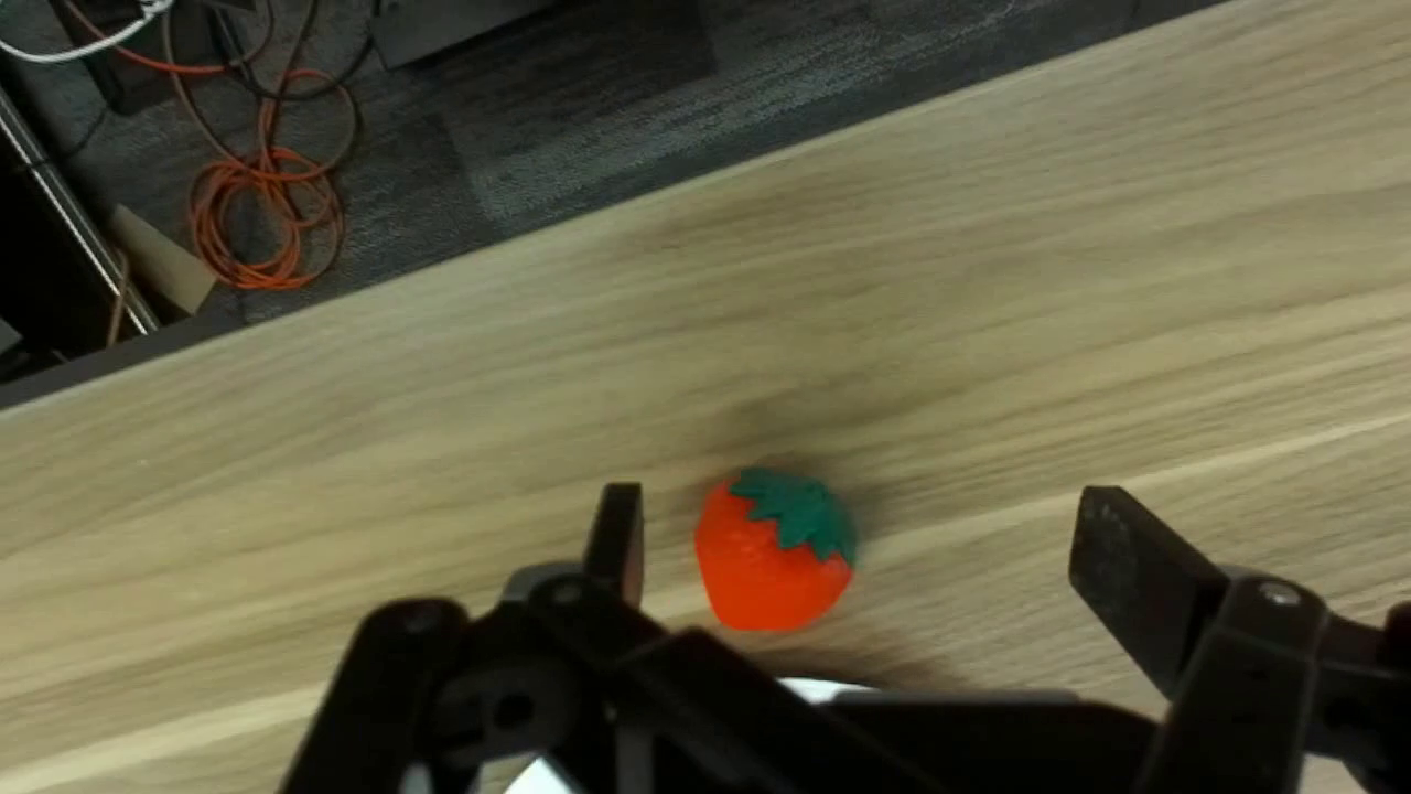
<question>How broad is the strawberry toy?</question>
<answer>4.5cm wide.</answer>
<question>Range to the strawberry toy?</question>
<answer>Roughly 21.4cm from the viewpoint.</answer>
